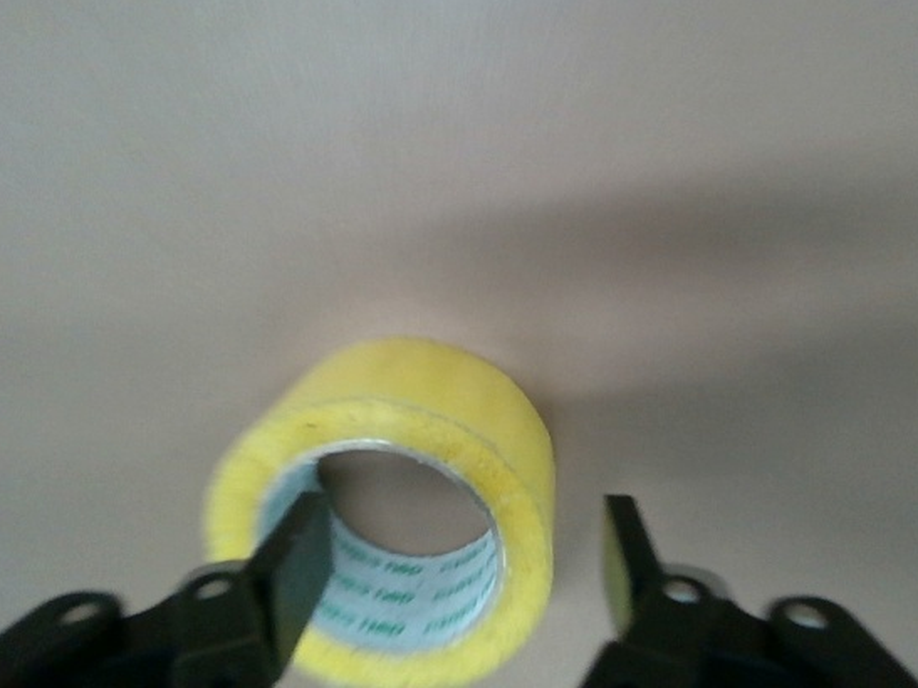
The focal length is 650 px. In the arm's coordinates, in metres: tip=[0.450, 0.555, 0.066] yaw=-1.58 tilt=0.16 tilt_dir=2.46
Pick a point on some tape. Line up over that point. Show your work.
Tape: pixel (462, 411)
Going straight down, the gripper lands at: (480, 491)
Offset right in the picture ≈ -0.006 m
Offset up in the picture ≈ 0.019 m
Picture right, in the arm's axes = (cos(yaw), sin(yaw)) = (cos(-1.58), sin(-1.58)) = (-0.009, -1.000)
Picture up, in the arm's axes = (-sin(yaw), cos(yaw)) = (1.000, -0.009)
Move = offset right · picture right + offset up · picture up = -0.006 · (-0.009, -1.000) + 0.019 · (1.000, -0.009) = (0.019, 0.006) m
New position = tip + move = (0.450, 0.555) + (0.019, 0.006) = (0.469, 0.561) m
Distance to move = √(0.019² + 0.006²) = 0.01992 m
Lined up already (within 0.02 m)? 0.01992 < 0.02, so yes
